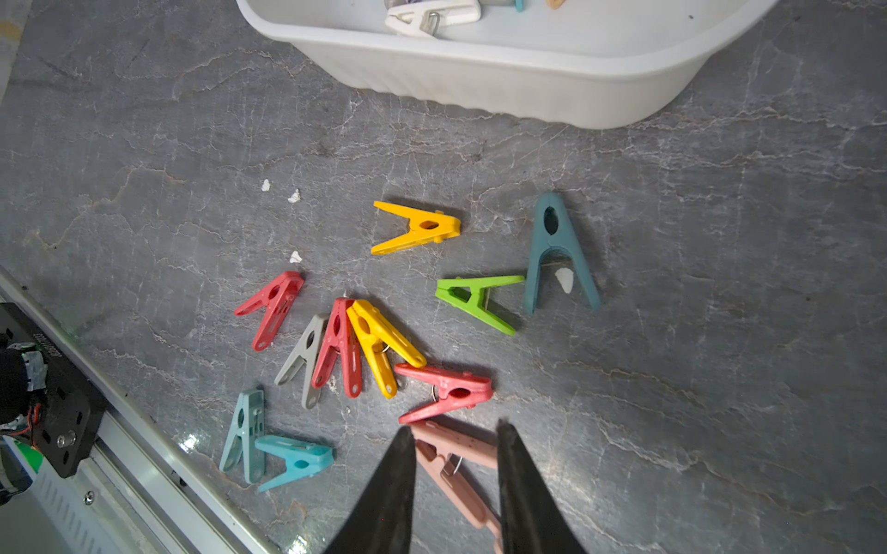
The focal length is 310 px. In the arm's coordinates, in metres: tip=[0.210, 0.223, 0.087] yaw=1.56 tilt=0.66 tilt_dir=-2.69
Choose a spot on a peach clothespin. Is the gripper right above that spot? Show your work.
Peach clothespin: pixel (441, 443)
Going straight down, the gripper lands at: (499, 387)
Offset right in the picture ≈ -0.028 m
Offset up in the picture ≈ -0.025 m
Picture right, in the arm's axes = (cos(yaw), sin(yaw)) = (cos(1.56), sin(1.56)) = (0.011, 1.000)
Picture up, in the arm's axes = (-sin(yaw), cos(yaw)) = (-1.000, 0.011)
Move = offset right × picture right + offset up × picture up = -0.028 × (0.011, 1.000) + (-0.025) × (-1.000, 0.011) = (0.025, -0.028) m
Target = tip + move = (0.210, 0.223) + (0.025, -0.028) = (0.235, 0.195) m
Length of the move = √(0.025² + (-0.028)²) = 0.038 m
Lined up (within 0.02 m)? 0.038 ≥ 0.02, so no
